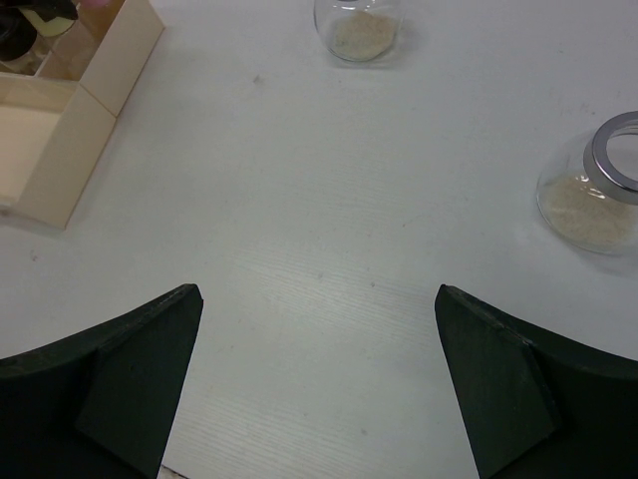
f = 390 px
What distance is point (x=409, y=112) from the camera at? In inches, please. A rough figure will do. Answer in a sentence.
Point (x=409, y=112) appears at a camera distance of 17 inches.
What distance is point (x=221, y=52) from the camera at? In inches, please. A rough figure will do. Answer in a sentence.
Point (x=221, y=52) appears at a camera distance of 21 inches.
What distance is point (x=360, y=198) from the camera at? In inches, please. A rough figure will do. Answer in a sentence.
Point (x=360, y=198) appears at a camera distance of 16 inches.
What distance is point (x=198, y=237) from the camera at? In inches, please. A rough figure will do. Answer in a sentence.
Point (x=198, y=237) appears at a camera distance of 17 inches.
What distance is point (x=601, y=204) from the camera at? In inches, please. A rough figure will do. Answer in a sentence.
Point (x=601, y=204) appears at a camera distance of 11 inches.
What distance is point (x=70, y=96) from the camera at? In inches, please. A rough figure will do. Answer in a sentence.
Point (x=70, y=96) appears at a camera distance of 19 inches.
